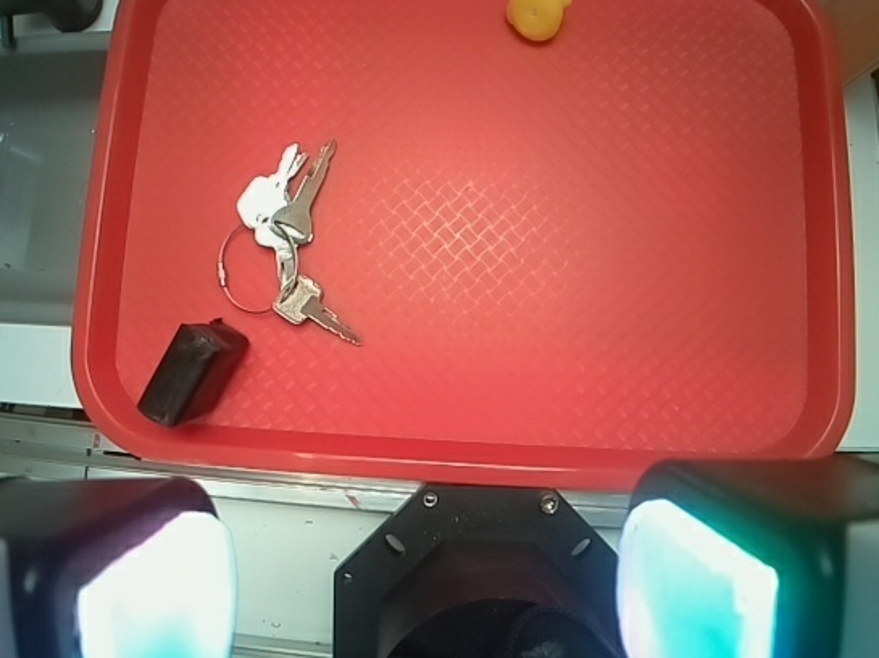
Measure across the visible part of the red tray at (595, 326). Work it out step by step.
True size ≈ 42.8 cm
Opposite edges: (90, 187), (849, 225)
Apparent size = √((849 - 90)² + (225 - 187)²) = 760 px
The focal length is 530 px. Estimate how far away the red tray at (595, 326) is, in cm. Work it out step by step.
Depth = focal length × true size / apparent size = 530 × 42.8 / 760 = 29.8 cm
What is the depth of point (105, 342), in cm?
29.1
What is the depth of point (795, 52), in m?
0.298
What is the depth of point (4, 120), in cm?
32.7
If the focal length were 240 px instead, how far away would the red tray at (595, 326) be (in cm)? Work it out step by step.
Depth = focal length × true size / apparent size = 240 × 42.8 / 760 = 13.5 cm
